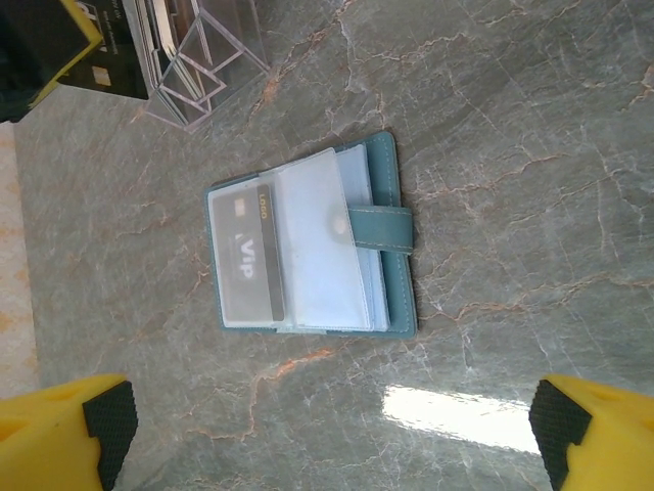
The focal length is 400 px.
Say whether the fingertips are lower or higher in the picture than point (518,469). Higher.
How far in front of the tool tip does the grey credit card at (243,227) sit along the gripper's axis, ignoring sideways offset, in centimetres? 17 centimetres.
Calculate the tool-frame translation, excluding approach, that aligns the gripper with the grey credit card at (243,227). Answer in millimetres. 58 millimetres left and 33 millimetres down.
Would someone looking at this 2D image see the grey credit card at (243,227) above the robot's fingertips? Yes.
